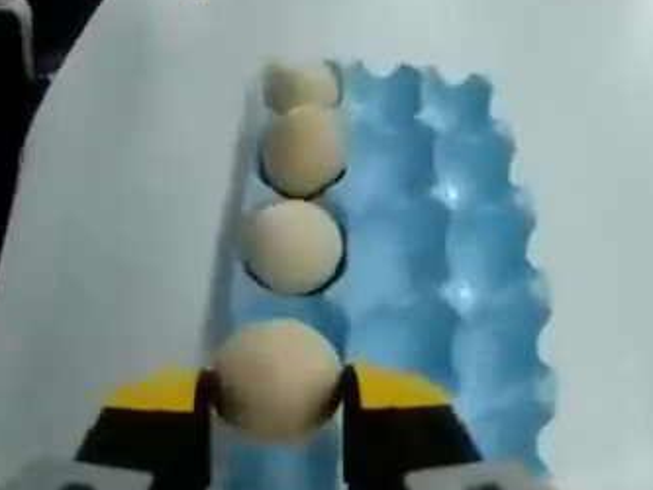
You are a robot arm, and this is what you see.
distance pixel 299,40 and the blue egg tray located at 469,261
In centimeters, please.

20

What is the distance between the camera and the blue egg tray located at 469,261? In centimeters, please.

19

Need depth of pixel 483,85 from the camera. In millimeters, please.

234

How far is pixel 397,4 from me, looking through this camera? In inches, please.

12

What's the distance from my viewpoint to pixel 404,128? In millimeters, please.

215

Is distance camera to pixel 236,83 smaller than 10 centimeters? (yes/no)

no

